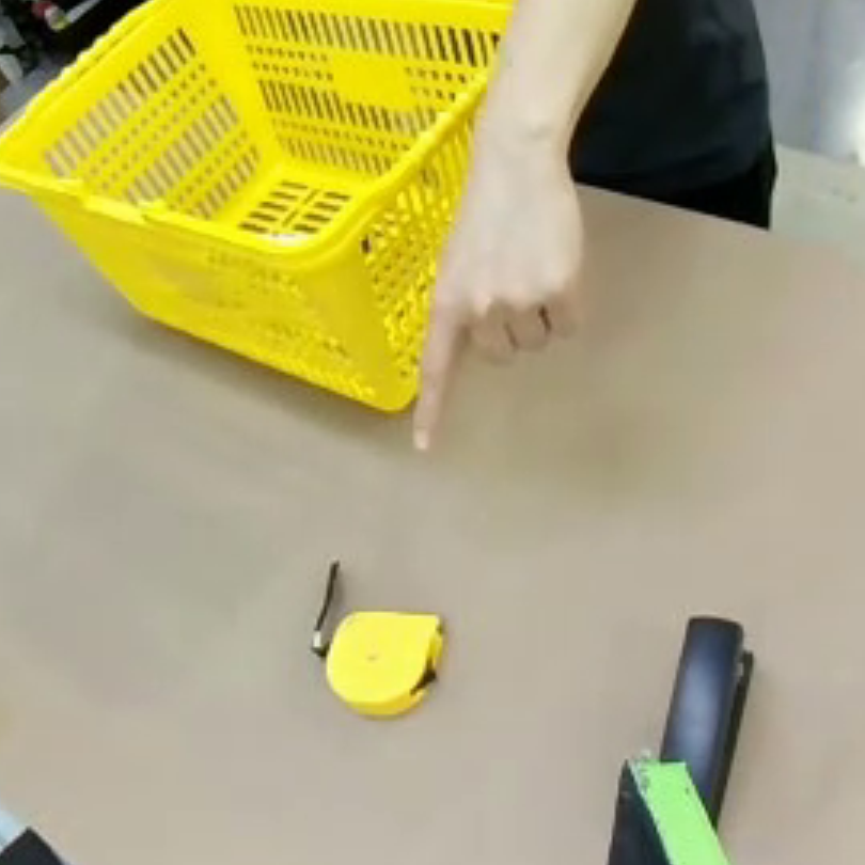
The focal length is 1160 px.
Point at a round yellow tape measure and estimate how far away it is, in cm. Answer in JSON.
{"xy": [379, 658], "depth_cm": 63.4}
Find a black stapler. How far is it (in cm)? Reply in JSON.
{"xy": [706, 719], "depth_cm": 51.2}
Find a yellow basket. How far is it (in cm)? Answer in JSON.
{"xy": [267, 161], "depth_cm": 97.5}
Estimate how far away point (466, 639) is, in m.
0.646
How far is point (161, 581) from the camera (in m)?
0.759
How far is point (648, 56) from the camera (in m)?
0.880
